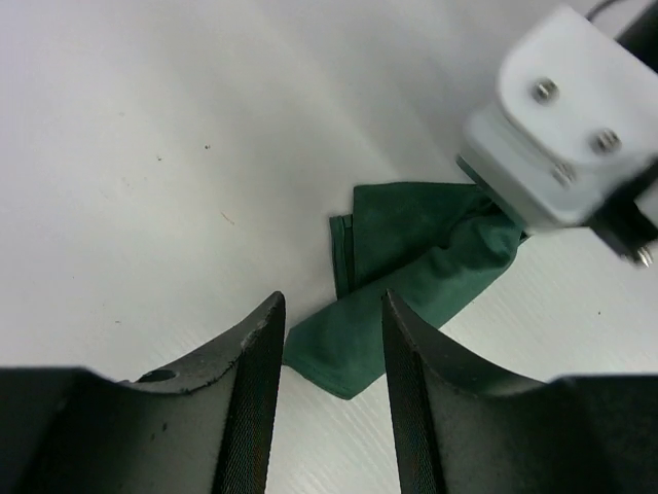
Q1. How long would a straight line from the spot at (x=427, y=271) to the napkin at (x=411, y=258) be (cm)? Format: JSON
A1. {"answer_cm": 2.6}

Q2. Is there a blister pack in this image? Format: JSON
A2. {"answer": false}

